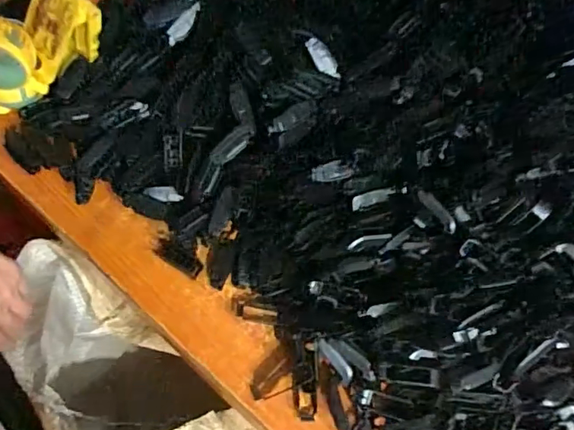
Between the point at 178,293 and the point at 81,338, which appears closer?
the point at 178,293

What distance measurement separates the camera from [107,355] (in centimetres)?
57.6

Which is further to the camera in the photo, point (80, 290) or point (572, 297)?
point (80, 290)

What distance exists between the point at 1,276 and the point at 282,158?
263 mm

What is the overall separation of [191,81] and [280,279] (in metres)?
0.209

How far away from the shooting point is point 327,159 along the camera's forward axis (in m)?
0.488

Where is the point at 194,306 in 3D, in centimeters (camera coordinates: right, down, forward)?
(-8.7, 8.5, 47.0)

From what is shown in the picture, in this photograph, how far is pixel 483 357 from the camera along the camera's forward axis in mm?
444

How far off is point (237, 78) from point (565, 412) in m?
0.414

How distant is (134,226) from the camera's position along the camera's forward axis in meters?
0.490

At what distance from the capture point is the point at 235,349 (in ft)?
1.503

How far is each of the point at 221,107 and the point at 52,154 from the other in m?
0.175

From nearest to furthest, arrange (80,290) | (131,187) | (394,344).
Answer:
(394,344), (131,187), (80,290)

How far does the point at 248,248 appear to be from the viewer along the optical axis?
484 millimetres

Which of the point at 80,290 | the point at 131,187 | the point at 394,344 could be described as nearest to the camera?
the point at 394,344

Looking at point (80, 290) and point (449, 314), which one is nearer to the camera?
point (449, 314)

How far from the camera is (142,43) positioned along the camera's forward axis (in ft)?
1.689

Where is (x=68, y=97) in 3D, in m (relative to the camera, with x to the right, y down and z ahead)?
(-0.224, -0.120, 0.513)

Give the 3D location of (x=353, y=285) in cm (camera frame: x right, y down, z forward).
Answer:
(5.8, 6.2, 46.2)

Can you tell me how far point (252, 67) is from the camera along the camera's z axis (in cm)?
49.4

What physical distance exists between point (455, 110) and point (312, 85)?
139mm

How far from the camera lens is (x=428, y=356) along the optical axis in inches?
17.25
